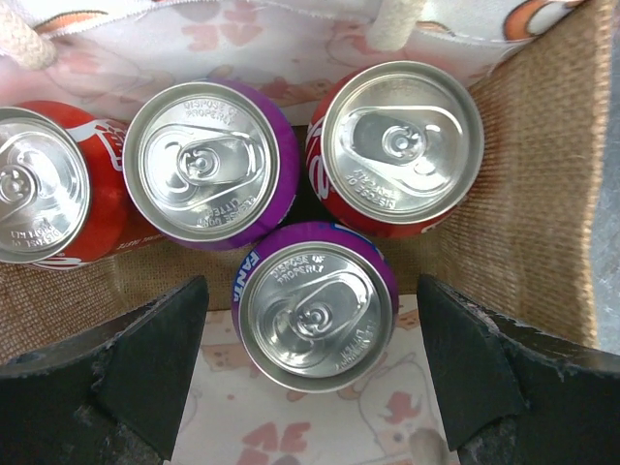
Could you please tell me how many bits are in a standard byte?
Eight bits.
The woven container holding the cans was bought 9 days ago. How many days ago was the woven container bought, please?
The woven container was bought 9 days ago.
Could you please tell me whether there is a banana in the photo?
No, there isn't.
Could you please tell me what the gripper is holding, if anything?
Nothing; its fingers are open around a can.
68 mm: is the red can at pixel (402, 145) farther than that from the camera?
yes
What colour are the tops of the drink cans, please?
The tops of the cans are silver.
